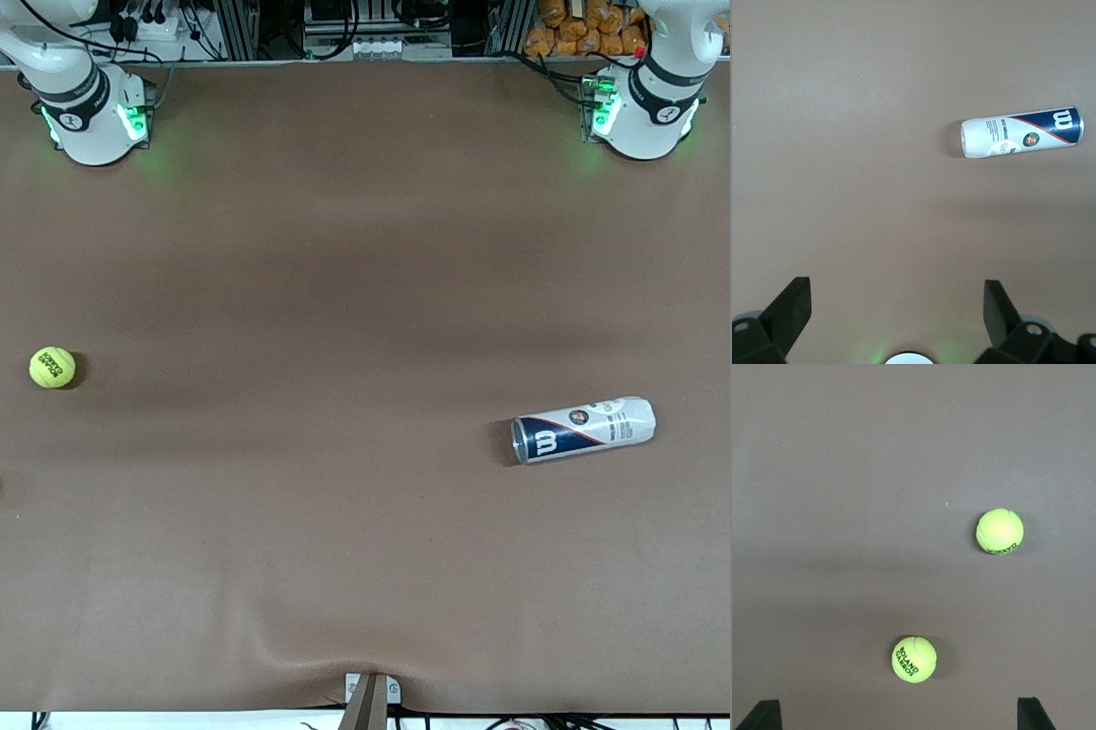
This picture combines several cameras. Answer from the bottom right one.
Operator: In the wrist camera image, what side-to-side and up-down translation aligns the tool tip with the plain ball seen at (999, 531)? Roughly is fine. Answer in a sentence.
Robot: The offset is 0.12 m to the right and 0.05 m up.
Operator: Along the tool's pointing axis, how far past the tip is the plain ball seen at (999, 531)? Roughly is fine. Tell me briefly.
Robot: Approximately 0.41 m.
